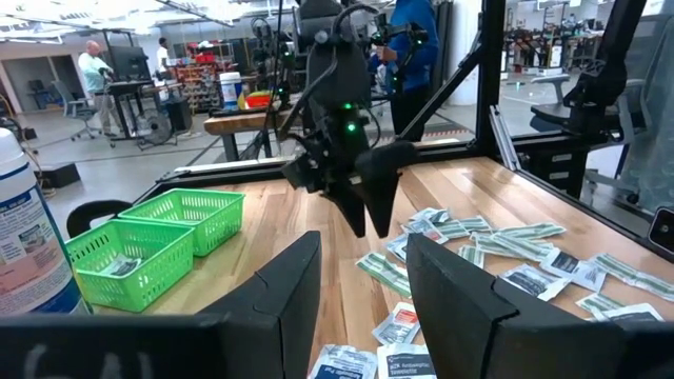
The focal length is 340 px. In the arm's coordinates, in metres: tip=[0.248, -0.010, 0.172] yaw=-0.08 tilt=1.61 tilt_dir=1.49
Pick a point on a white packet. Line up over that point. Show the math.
White packet: pixel (396, 331)
Where the gripper would land: below the image
Error right in the image ≈ 0.025 m
Error up in the image ≈ 0.166 m
Image right, in the arm's axes = (cos(yaw), sin(yaw)) = (cos(-0.08), sin(-0.08)) = (0.997, -0.080)
Image up, in the arm's axes = (-sin(yaw), cos(yaw)) = (0.080, 0.997)
Move = error right × image right + error up × image up = 0.025 × (0.997, -0.080) + 0.166 × (0.080, 0.997) = (0.038, 0.164) m
New position = tip + move = (0.248, -0.010) + (0.038, 0.164) = (0.286, 0.154) m
Distance to move = √(0.038² + 0.164²) = 0.168 m
Lined up to begin with (within 0.02 m)? 0.168 ≥ 0.02, so no
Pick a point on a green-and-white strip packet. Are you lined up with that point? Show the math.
Green-and-white strip packet: pixel (476, 254)
Where the gripper would land: below the image
Error right in the image ≈ 0.140 m
Error up in the image ≈ 0.277 m
Image right, in the arm's axes = (cos(yaw), sin(yaw)) = (cos(-0.08), sin(-0.08)) = (0.997, -0.080)
Image up, in the arm's axes = (-sin(yaw), cos(yaw)) = (0.080, 0.997)
Move = error right × image right + error up × image up = 0.140 × (0.997, -0.080) + 0.277 × (0.080, 0.997) = (0.162, 0.265) m
New position = tip + move = (0.248, -0.010) + (0.162, 0.265) = (0.410, 0.255) m
Distance to move = √(0.162² + 0.265²) = 0.311 m
Lined up (within 0.02 m)? 0.311 ≥ 0.02, so no
